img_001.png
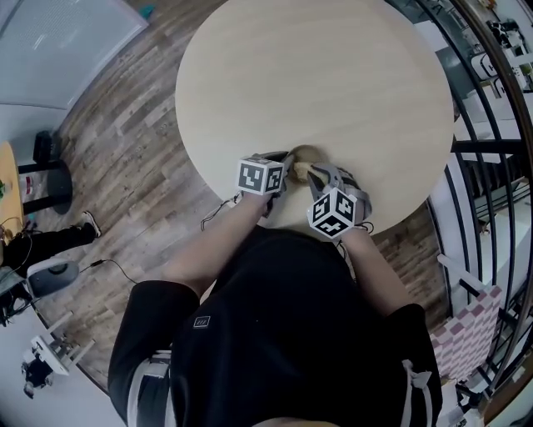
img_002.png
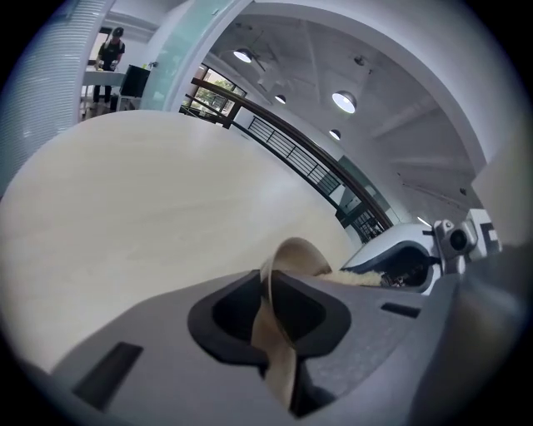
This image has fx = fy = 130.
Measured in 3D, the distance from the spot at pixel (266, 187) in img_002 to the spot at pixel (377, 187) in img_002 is 217.2 inches.
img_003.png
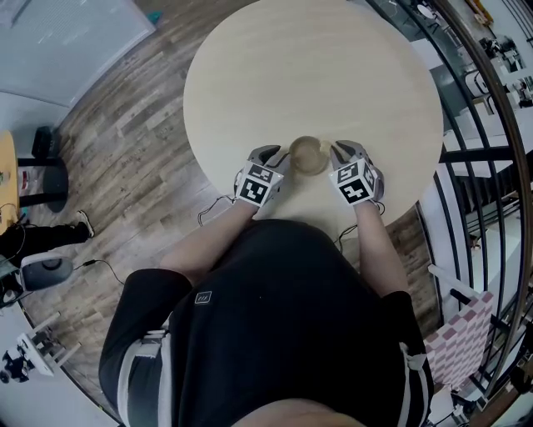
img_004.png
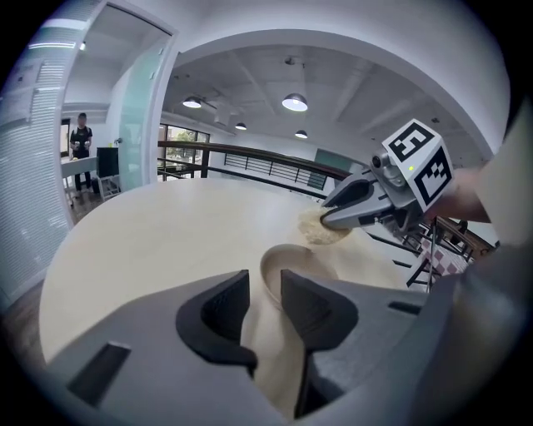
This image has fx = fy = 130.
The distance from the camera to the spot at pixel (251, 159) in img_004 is 186.1 inches.
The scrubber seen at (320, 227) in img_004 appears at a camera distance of 7.1 inches.
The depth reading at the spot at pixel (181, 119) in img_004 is 102.1 inches.
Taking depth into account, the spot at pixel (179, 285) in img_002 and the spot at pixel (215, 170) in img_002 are 9.3 inches apart.
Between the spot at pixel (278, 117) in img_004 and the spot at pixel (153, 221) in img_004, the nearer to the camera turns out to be the spot at pixel (153, 221) in img_004.
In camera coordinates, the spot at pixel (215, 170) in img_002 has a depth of 10.5 inches.
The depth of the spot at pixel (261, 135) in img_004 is 169.6 inches.
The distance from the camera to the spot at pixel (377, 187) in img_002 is 147.8 inches.
